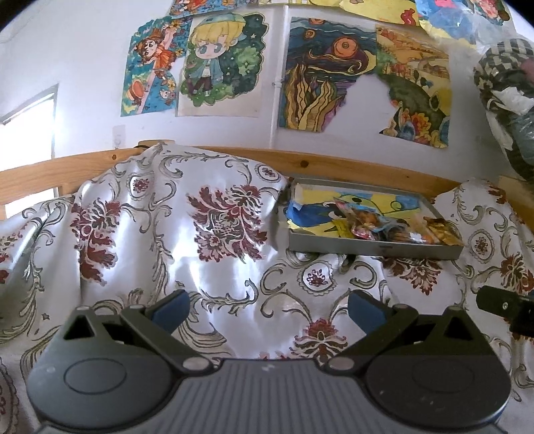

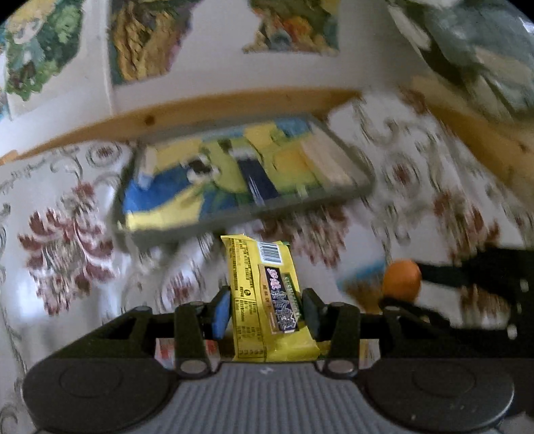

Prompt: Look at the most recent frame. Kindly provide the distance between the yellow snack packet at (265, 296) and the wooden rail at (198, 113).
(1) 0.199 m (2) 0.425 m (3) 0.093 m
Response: (2)

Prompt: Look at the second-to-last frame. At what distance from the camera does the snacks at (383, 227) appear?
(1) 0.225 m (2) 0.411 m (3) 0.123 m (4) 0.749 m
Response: (2)

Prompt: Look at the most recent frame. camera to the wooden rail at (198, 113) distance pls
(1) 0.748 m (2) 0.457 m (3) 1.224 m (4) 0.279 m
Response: (2)

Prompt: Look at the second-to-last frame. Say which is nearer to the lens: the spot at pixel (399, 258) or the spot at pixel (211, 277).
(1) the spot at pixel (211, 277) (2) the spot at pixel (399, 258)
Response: (1)

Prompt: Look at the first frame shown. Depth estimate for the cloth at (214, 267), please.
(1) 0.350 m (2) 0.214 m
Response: (1)

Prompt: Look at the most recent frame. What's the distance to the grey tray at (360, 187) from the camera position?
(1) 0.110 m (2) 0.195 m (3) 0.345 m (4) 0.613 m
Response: (3)

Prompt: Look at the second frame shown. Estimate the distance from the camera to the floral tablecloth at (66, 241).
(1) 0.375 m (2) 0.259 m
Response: (2)

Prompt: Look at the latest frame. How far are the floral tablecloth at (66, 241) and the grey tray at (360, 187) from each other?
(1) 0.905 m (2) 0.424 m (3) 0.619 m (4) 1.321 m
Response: (2)

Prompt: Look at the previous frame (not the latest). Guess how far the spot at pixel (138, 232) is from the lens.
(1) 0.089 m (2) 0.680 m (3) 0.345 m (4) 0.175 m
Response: (3)

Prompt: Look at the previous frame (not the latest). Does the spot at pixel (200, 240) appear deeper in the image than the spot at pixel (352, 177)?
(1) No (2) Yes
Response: (1)

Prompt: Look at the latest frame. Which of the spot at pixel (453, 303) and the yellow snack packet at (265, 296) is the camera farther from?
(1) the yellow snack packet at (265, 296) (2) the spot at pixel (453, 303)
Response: (2)

